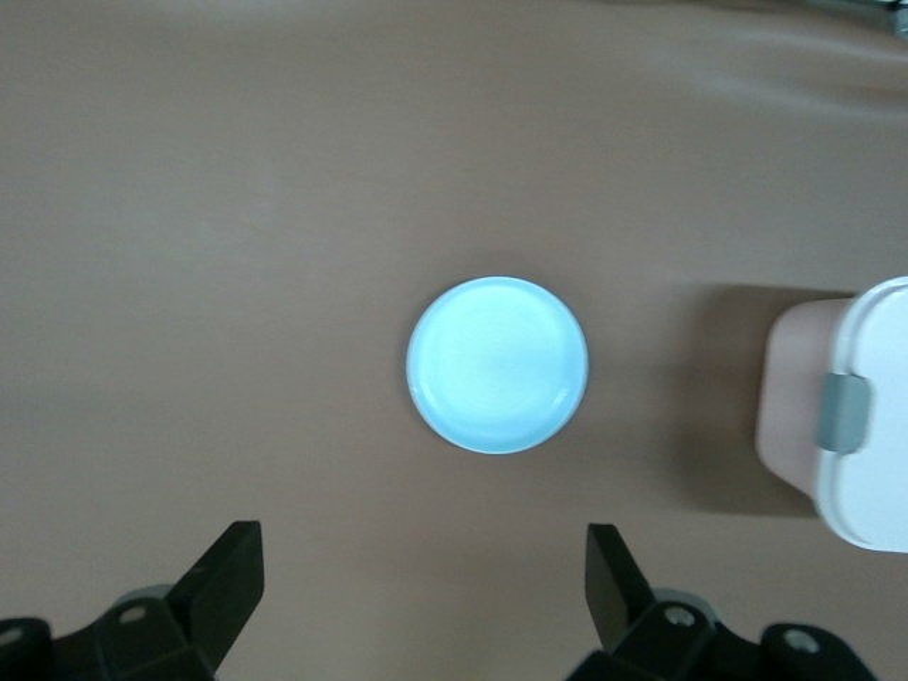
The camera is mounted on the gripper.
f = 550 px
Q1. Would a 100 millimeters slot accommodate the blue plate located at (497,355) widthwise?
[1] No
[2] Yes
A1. 1

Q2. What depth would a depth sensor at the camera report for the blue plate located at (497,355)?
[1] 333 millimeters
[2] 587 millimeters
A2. 2

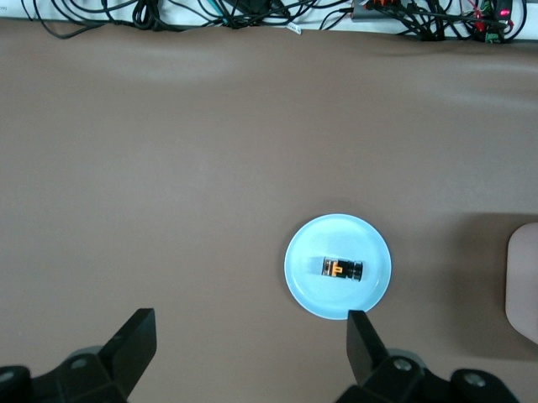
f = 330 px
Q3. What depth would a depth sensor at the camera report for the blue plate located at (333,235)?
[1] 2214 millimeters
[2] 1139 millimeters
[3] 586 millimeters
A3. 3

